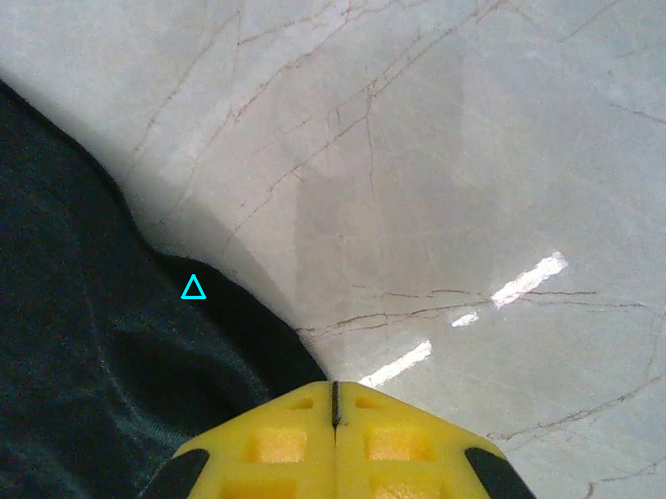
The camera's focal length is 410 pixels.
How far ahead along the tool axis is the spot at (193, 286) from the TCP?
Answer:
Something like 2.4 cm.
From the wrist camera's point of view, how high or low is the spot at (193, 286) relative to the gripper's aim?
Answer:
Looks like 1.7 cm up.
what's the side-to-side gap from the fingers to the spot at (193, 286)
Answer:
3.7 cm left or so.
